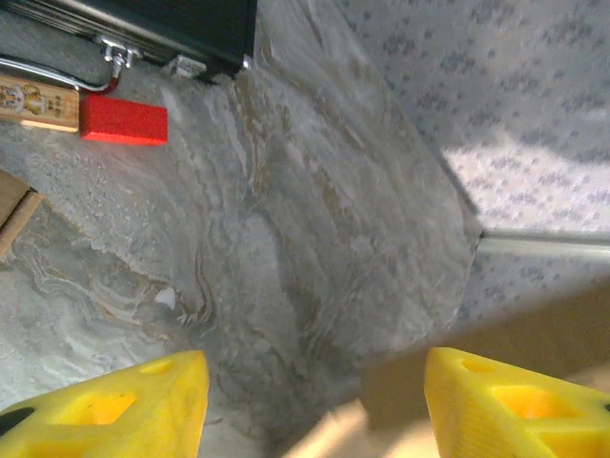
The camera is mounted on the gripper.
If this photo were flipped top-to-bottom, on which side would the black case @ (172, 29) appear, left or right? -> left
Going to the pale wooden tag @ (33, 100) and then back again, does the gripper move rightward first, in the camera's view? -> no
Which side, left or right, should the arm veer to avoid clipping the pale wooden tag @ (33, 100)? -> right
